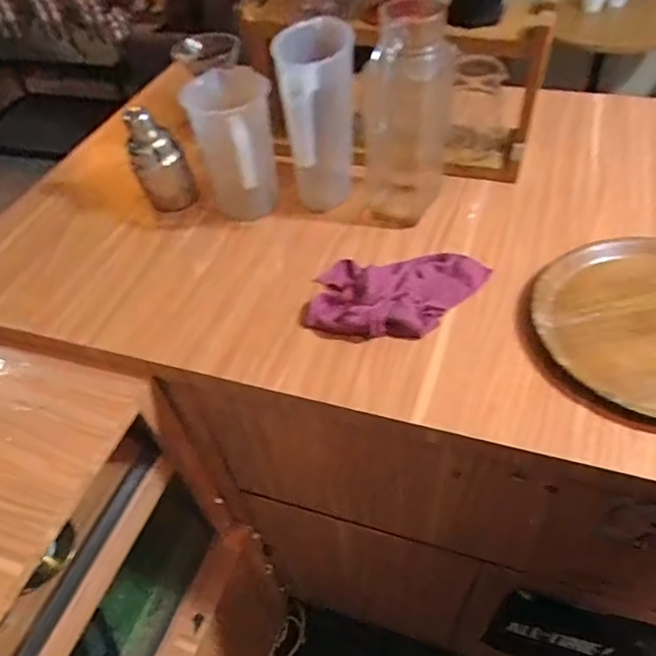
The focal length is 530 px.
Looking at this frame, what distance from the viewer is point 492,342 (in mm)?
640

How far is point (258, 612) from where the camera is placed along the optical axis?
49.55 inches

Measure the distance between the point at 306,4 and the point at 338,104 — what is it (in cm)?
12.9

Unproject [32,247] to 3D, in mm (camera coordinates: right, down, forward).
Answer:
(-454, -119, 849)

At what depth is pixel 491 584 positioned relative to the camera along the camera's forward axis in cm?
96.9

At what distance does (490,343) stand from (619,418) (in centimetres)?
16.5

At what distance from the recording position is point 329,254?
2.581 feet

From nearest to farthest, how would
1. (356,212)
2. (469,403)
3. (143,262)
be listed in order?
1. (469,403)
2. (143,262)
3. (356,212)

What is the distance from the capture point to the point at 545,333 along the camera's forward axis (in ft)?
2.026

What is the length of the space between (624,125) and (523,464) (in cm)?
67.9

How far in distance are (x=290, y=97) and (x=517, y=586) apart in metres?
0.897

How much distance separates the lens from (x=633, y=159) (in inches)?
38.25

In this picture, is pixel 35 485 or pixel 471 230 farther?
pixel 471 230

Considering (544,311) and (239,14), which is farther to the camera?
(239,14)

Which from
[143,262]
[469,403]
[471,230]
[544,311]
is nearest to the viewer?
[469,403]

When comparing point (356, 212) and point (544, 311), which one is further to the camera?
point (356, 212)

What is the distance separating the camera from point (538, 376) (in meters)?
0.592

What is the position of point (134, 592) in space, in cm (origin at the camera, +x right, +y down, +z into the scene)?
(-35.5, 48.6, 92.2)

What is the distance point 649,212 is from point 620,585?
68.3 cm

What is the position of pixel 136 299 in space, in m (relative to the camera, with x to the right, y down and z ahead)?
(-0.259, -0.034, 0.735)

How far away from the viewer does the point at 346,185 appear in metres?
0.870

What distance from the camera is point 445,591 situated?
102.5cm

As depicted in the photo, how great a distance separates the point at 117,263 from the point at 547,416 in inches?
24.10
